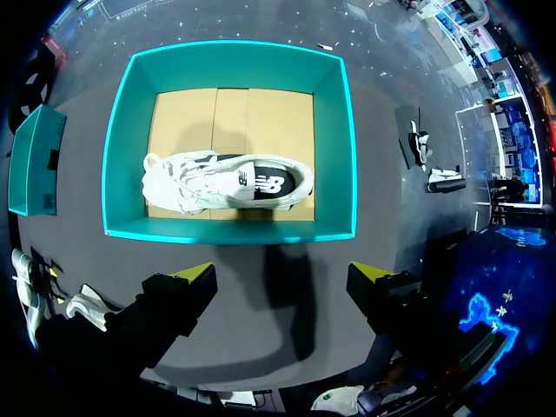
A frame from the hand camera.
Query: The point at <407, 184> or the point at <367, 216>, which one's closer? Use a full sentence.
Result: In the depth comparison of the point at <367, 216> and the point at <407, 184>, the closer one is the point at <367, 216>.
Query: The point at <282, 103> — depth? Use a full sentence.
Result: The z-distance from the camera to the point at <282, 103> is 354 millimeters.
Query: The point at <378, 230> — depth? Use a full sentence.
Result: Judging by eye, the point at <378, 230> is 425 millimeters from the camera.
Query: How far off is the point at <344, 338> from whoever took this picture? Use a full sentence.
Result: The estimated depth of the point at <344, 338> from the camera is 425 millimeters.
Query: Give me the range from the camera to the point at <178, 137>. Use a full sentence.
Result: The point at <178, 137> has a depth from the camera of 311 millimeters.
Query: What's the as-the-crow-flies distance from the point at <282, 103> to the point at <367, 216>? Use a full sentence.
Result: The 3D distance between the point at <282, 103> and the point at <367, 216> comes to 328 millimeters.
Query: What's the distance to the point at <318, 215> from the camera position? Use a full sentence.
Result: The point at <318, 215> appears at a camera distance of 362 millimeters.
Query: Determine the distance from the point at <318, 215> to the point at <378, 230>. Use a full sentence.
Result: The estimated distance from the point at <378, 230> to the point at <318, 215> is 195 millimeters.
